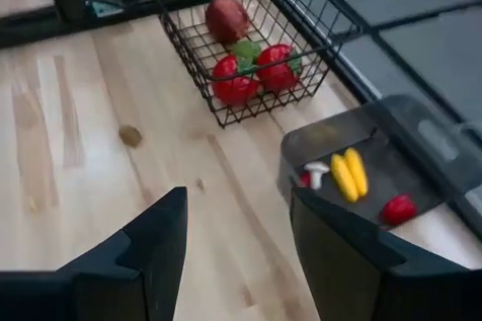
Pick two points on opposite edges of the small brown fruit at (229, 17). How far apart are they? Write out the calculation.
True span ≈ 6.3 cm
Edges: (208, 28), (244, 10)
Apparent span = √((244 − 208)² + (28 − 10)²) = 40 px
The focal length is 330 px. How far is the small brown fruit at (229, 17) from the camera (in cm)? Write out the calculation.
Depth = focal length × true span ÷ apparent span = 330 × 6.3 ÷ 40 = 52.0 cm
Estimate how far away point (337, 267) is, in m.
0.075
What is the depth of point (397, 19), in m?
1.970
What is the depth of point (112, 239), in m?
0.070
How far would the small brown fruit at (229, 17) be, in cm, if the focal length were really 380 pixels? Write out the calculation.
Depth = focal length × true span ÷ apparent span = 380 × 6.3 ÷ 40 = 59.9 cm
